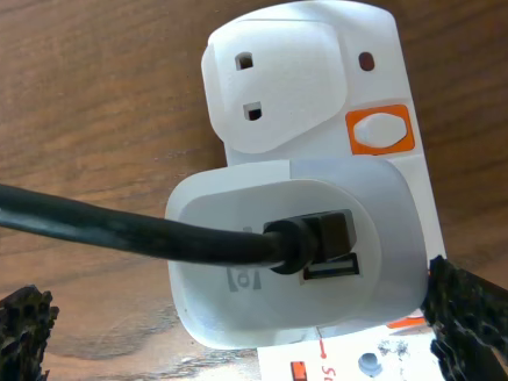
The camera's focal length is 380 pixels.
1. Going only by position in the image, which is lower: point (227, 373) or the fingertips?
point (227, 373)
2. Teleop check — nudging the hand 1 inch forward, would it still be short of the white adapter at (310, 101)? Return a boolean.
true
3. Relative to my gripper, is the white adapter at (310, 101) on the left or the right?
right
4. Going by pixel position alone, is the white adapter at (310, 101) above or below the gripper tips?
above
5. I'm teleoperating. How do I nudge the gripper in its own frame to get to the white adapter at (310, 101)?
right: 1.2 inches, up: 1.6 inches, forward: 2.1 inches
